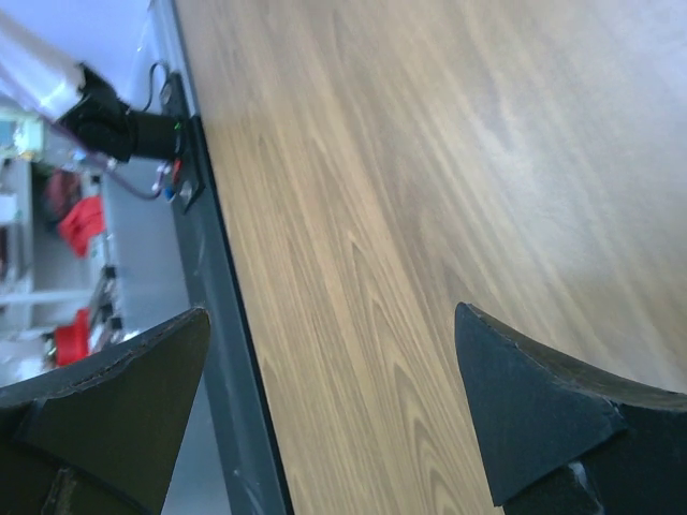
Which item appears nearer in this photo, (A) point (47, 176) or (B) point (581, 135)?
(B) point (581, 135)

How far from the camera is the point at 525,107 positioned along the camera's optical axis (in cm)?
20.5

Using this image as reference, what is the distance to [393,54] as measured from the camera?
0.27m

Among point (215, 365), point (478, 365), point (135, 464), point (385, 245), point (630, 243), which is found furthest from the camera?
point (215, 365)

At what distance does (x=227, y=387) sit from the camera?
1.571 feet

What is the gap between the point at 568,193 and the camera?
0.19m

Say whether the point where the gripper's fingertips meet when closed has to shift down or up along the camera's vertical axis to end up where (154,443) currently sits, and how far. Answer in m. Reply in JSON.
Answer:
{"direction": "down", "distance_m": 0.027}

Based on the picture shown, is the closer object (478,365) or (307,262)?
(478,365)

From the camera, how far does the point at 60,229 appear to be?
2136 mm

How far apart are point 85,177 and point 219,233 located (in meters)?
2.16

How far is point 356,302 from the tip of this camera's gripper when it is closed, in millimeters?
158

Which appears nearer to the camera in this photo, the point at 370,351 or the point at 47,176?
the point at 370,351

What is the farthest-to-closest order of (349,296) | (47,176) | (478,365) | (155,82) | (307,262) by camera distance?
(47,176) > (155,82) > (307,262) > (349,296) > (478,365)

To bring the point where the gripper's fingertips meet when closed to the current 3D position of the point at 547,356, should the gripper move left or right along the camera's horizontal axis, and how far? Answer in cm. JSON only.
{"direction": "right", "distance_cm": 5.1}

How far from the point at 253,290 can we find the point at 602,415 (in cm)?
38.8

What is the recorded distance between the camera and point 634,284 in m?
0.17

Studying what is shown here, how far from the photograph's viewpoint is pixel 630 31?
0.557 ft

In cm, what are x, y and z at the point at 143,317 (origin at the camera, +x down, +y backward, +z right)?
(10.0, -74.7, -35.8)

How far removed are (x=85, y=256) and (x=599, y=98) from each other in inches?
97.67

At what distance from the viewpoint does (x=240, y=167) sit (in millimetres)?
446

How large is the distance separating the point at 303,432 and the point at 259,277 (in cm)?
15.1

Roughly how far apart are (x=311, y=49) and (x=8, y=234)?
2043 millimetres

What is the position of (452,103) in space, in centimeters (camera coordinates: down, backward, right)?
(-8.9, -23.8, 6.0)

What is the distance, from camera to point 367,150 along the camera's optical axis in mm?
293

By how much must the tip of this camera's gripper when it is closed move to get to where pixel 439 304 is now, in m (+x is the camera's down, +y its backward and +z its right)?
(0.006, -0.100, 0.060)

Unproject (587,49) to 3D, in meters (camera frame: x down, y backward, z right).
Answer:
(-0.092, -0.182, 0.105)

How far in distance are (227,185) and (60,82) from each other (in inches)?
7.60
